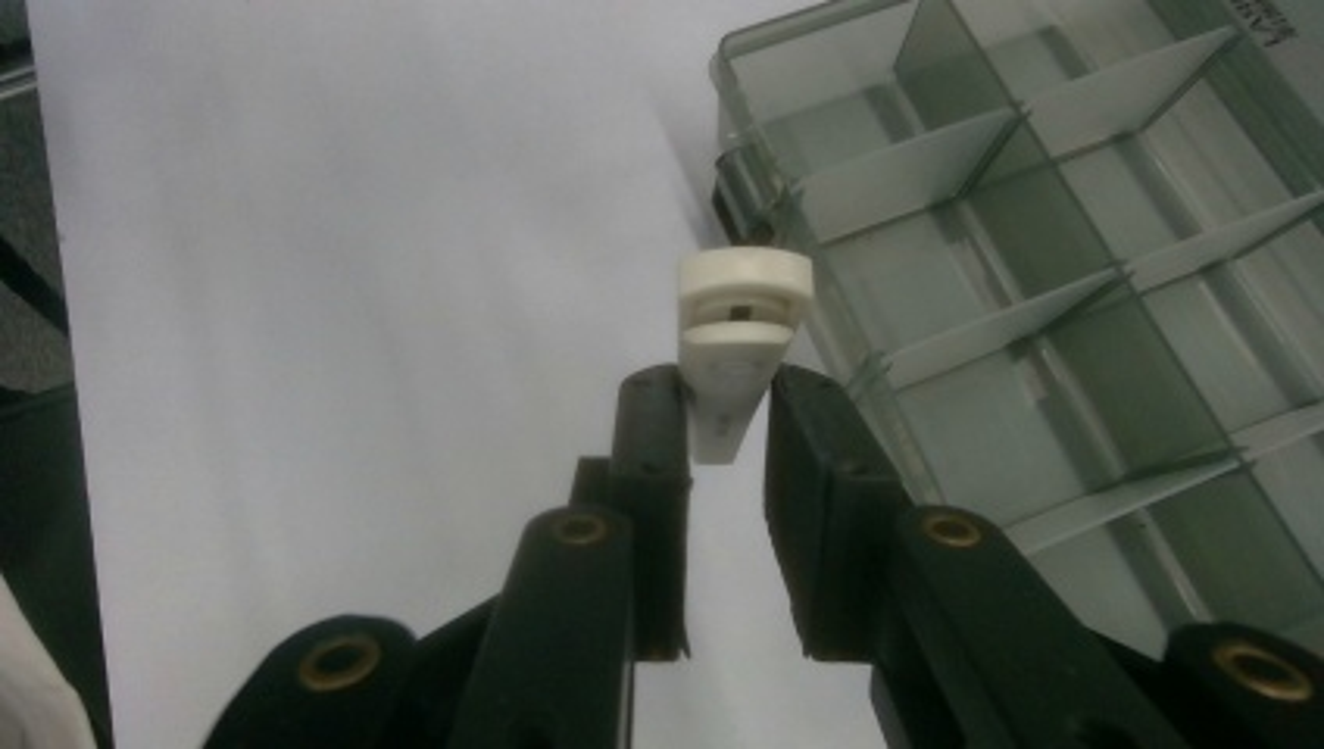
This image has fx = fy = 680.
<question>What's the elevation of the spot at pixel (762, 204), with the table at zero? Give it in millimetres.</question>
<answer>33 millimeters.</answer>
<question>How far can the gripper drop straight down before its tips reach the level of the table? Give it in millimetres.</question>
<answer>79 millimeters.</answer>
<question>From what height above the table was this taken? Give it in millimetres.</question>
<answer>189 millimeters.</answer>
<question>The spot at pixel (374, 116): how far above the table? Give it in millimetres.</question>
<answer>0 millimeters.</answer>
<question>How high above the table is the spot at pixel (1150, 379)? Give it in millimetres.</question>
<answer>31 millimeters.</answer>
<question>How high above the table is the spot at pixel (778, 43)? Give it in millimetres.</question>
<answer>36 millimeters.</answer>
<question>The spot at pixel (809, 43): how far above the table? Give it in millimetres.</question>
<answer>32 millimeters.</answer>
